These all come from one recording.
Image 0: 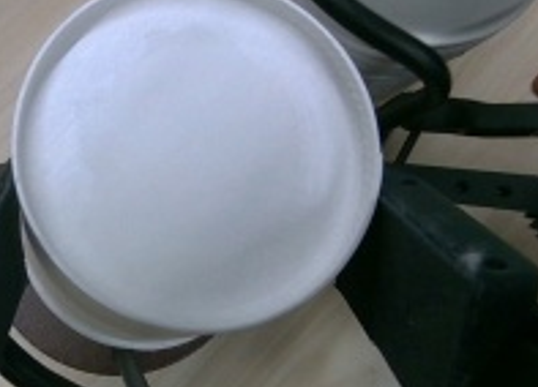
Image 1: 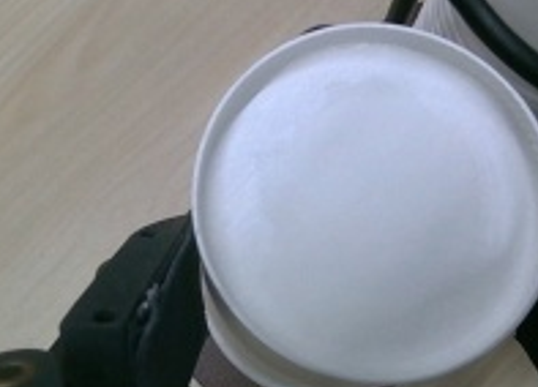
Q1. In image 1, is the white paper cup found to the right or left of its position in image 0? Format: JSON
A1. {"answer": "right"}

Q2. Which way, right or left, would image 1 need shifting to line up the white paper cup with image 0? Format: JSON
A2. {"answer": "left"}

